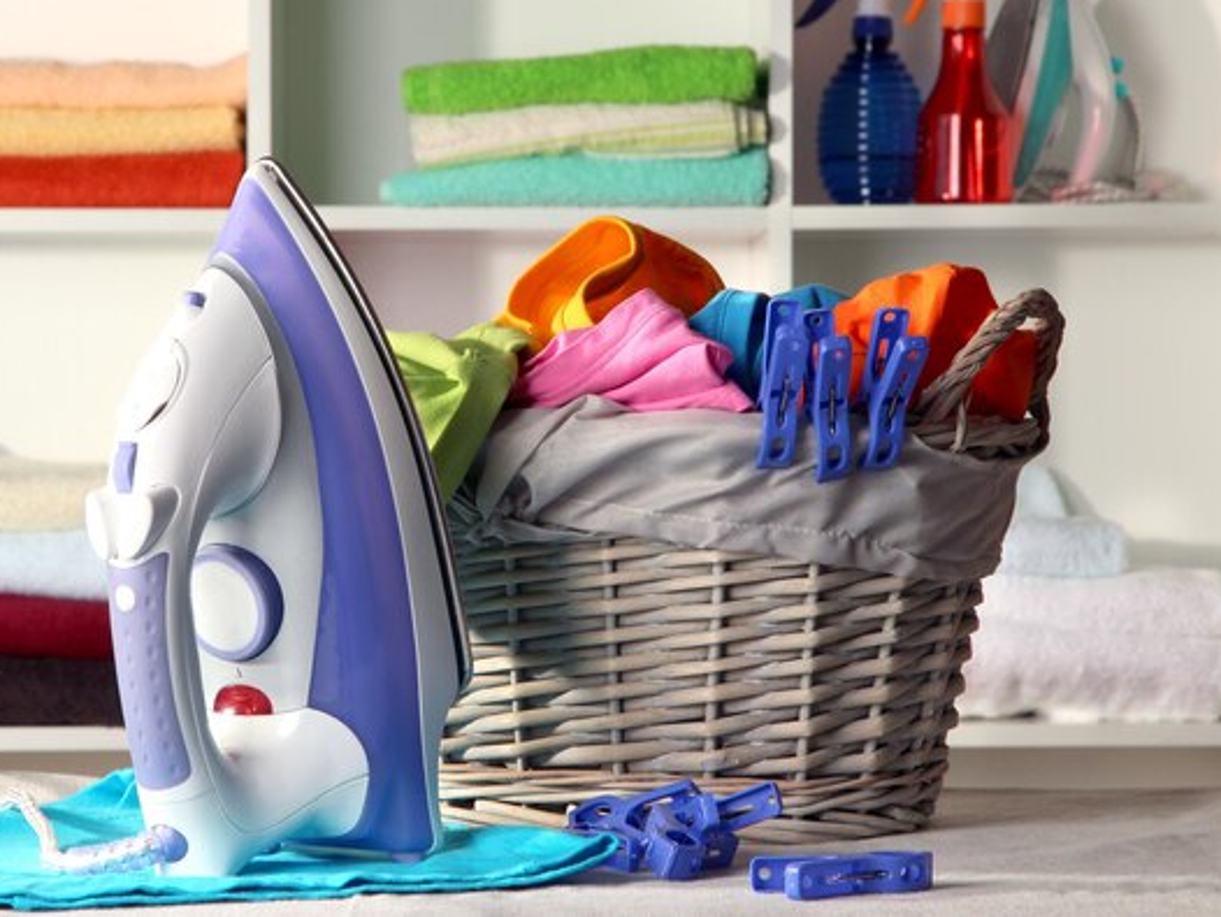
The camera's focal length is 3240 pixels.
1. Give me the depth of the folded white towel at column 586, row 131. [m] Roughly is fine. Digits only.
2.27
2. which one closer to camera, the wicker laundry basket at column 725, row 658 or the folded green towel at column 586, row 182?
wicker laundry basket
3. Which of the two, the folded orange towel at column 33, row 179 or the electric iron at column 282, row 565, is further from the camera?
folded orange towel
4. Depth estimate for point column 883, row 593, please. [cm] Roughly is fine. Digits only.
150
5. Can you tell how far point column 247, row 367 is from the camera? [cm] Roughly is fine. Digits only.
142
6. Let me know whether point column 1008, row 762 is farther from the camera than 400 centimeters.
No.
